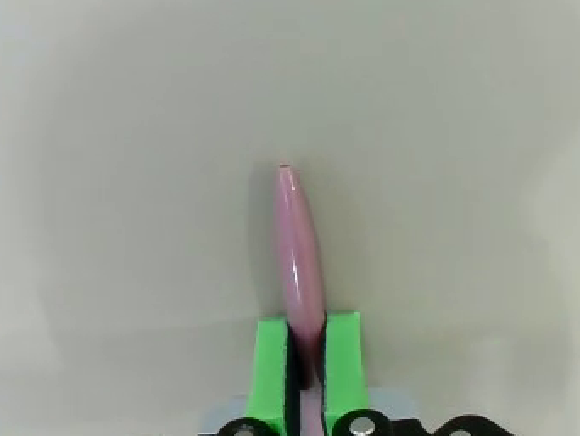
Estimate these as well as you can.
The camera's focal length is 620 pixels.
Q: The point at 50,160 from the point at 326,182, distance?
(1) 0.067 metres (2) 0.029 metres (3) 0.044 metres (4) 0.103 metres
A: (1) 0.067 metres
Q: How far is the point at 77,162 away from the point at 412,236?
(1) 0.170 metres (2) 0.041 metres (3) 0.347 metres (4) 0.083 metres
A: (4) 0.083 metres
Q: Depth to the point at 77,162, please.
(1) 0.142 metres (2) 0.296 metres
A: (1) 0.142 metres
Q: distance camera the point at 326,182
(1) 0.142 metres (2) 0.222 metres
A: (1) 0.142 metres
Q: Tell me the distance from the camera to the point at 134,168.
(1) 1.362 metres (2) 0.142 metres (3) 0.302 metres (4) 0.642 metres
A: (2) 0.142 metres
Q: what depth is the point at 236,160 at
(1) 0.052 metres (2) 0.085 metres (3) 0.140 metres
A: (3) 0.140 metres
